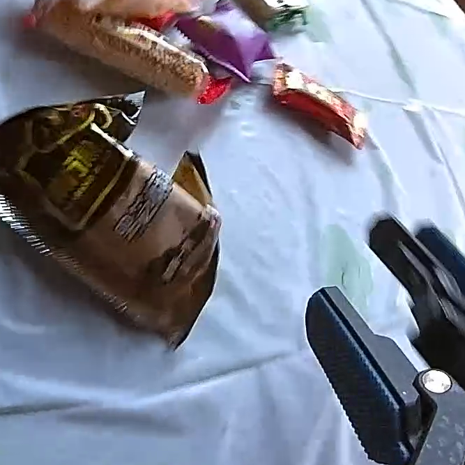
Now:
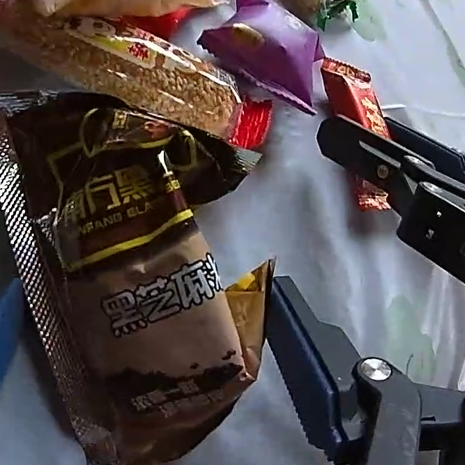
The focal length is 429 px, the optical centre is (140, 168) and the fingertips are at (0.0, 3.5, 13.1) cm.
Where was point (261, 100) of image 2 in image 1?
[223, 77]
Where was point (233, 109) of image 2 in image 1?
[203, 78]
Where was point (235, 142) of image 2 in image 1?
[204, 99]
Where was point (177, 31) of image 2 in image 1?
[165, 26]
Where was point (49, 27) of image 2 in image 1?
[82, 20]
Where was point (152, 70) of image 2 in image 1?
[149, 50]
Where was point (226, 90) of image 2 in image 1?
[198, 65]
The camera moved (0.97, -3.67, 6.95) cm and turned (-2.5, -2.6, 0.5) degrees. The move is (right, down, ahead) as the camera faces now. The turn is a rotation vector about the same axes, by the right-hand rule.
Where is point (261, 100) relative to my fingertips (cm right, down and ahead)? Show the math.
In image 1: (223, 77)
Lens distortion: small
Corrected for the turn = (223, 77) rotated by (2.5, 2.6, -0.5) degrees = (243, 55)
Parallax in y = 55 − 100 = -45 px
Pixels from centre = 55 − 168 = -113 px
Depth = (focal length × move down − pixels from centre × move ahead) ÷ parallax = (429 × (-3.67) − (-113) × 6.95) ÷ (-45) = (-1574.43 − (-785.35)) ÷ (-45) = -789.08 ÷ (-45) = 17.5 cm
Right of the camera ≈ 5.1 cm
Down from the camera ≈ -2.8 cm
From the fingertips = (right, down, depth) − fingertips = (5.1, -2.8, 17.5) − (0.0, 3.5, 13.1) = (5.1, -6.3, 4.4) cm
Would closing now pinch that exact spot? no
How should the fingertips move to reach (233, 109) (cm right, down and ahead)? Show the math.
In image 1: (203, 78)
Lens distortion: small
Corrected for the turn = (203, 78) rotated by (2.5, 2.6, -0.5) degrees = (223, 57)
Parallax in y = 57 − 109 = -52 px
Pixels from centre = 57 − 168 = -111 px
Depth = (focal length × move down − pixels from centre × move ahead) ÷ parallax = (429 × (-3.67) − (-111) × 6.95) ÷ (-52) = (-1574.43 − (-771.45)) ÷ (-52) = -802.98 ÷ (-52) = 15.4 cm
Right of the camera = (x − centre x) × depth ÷ focal length = (233 − 140) × 15.4 ÷ 429 = 3.3 cm
Down from the camera = (y − centre y) × depth ÷ focal length = (109 − 168) × 15.4 ÷ 429 = -2.1 cm
From the fingertips = (right, down, depth) − fingertips = (3.3, -2.1, 15.4) − (0.0, 3.5, 13.1) = (3.3, -5.6, 2.3) cm
Would closing now pinch that exact spot? no
